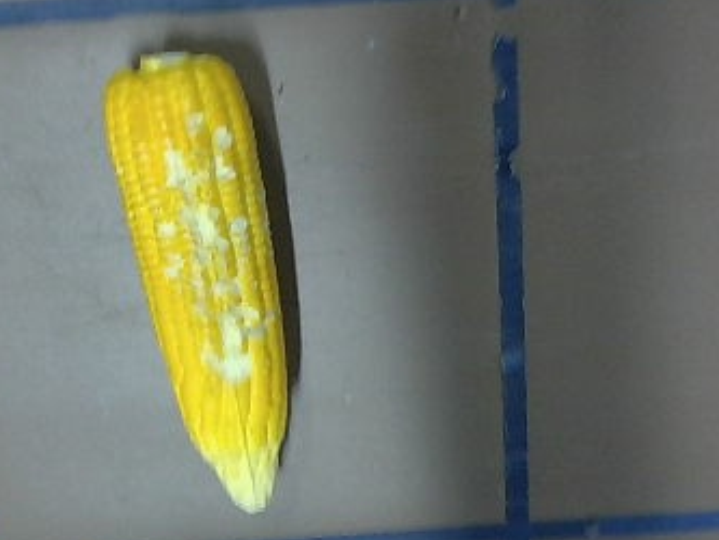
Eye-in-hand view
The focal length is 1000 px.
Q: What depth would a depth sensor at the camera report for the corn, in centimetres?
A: 34.1
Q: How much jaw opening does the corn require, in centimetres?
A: 4.7
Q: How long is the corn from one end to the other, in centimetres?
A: 17.8
